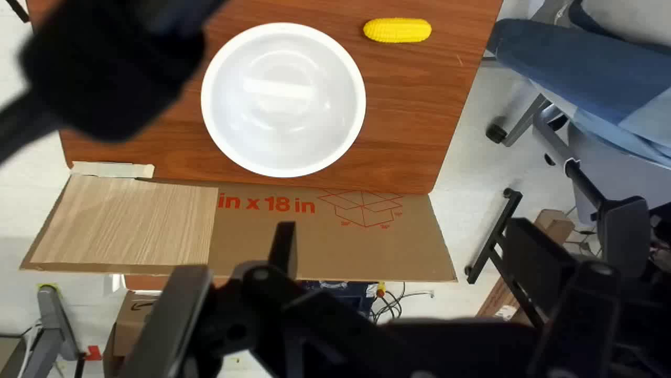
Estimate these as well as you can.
What's the depth to the plastic corn at (398, 30)? Answer in inches.
Answer:
19.7
Can you tell how far the spot at (409, 115) is from the camera? Answer in inches.
Answer:
23.4
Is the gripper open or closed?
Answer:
The gripper looks open, with its jaws apart.
How far back from the lens is the white basin at (283, 105)? Answer in inches.
Answer:
21.9
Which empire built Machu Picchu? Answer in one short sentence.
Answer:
The Inca Empire built Machu Picchu.
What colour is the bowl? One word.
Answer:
White
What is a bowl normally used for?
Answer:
Holding food or liquids
